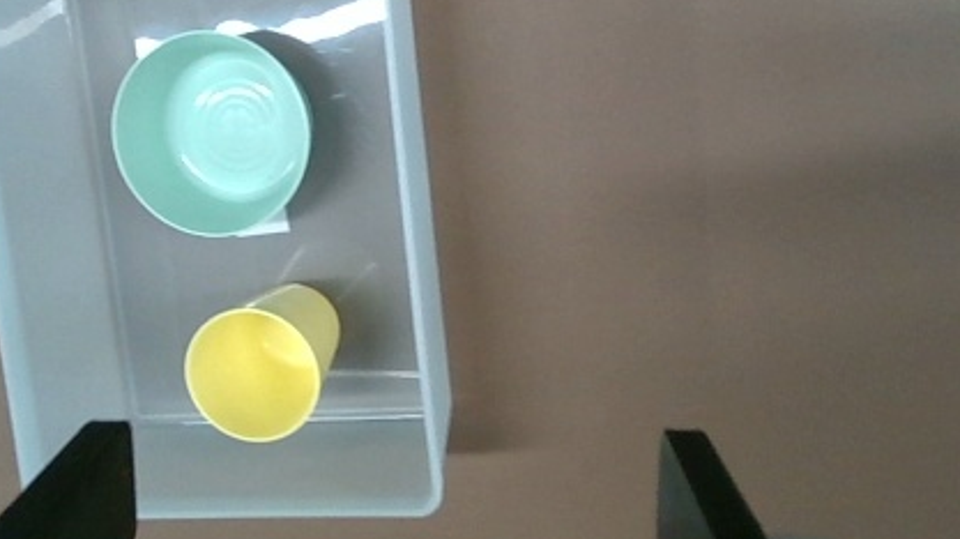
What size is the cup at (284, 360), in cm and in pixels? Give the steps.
True size ≈ 9.1 cm
Edge pixels: (195, 400), (340, 336)
Size in the image = √((340 − 195)² + (400 − 336)²) = 158 px
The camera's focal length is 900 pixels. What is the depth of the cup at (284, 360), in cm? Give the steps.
Distance = focal length × true size / size in the image = 900 × 9.1 / 158 = 51.8 cm
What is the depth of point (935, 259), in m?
0.510
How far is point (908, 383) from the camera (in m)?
0.521
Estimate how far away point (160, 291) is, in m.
0.581
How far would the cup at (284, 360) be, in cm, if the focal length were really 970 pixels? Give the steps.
Distance = focal length × true size / size in the image = 970 × 9.1 / 158 = 55.9 cm
